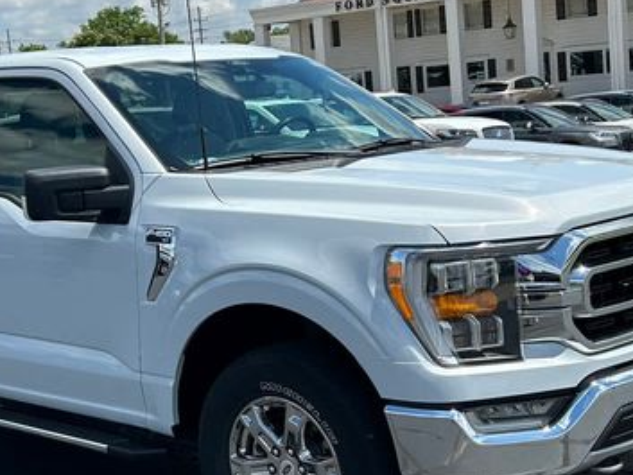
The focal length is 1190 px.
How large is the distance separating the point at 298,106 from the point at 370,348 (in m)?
1.76

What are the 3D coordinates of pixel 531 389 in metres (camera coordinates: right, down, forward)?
(0.68, 0.48, 3.85)

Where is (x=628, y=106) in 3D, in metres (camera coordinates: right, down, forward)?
(7.87, -3.31, 31.09)

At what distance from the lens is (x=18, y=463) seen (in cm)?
620

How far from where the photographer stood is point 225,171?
15.3ft

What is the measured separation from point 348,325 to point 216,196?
81 centimetres

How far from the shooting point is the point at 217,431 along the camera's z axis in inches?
174

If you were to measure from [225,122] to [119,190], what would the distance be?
2.12 ft

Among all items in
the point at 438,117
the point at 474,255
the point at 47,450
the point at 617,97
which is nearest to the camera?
the point at 474,255

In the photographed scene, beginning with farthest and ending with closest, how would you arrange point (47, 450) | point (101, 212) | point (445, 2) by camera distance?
point (445, 2)
point (47, 450)
point (101, 212)

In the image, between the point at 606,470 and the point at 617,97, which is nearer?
the point at 606,470

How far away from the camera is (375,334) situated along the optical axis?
389cm

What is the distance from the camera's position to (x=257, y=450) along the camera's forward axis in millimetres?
4398

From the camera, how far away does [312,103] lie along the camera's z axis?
5452mm

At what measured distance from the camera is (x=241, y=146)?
4930 millimetres

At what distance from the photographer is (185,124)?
495 cm

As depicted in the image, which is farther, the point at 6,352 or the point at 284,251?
the point at 6,352

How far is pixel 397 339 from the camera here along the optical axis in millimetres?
3860

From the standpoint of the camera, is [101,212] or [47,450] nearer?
[101,212]

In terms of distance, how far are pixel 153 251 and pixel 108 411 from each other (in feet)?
2.42

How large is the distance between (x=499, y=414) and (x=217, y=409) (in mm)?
1097

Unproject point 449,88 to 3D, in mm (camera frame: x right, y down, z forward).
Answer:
(5886, -6636, 54063)

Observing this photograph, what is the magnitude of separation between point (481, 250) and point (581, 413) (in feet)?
2.02
